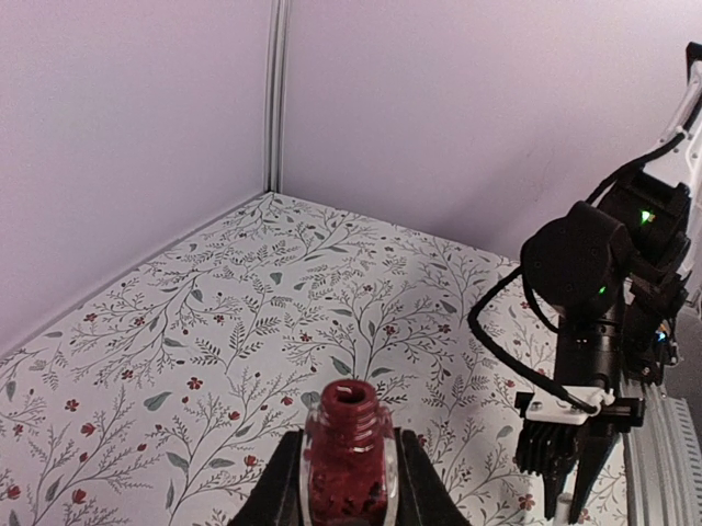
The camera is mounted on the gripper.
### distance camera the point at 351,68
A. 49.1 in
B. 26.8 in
B

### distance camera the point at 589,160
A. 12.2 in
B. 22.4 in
B

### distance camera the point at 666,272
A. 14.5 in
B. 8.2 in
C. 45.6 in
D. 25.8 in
B

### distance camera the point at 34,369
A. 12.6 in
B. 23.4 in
A

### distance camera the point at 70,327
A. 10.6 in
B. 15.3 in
B

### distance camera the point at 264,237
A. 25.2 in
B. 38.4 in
A

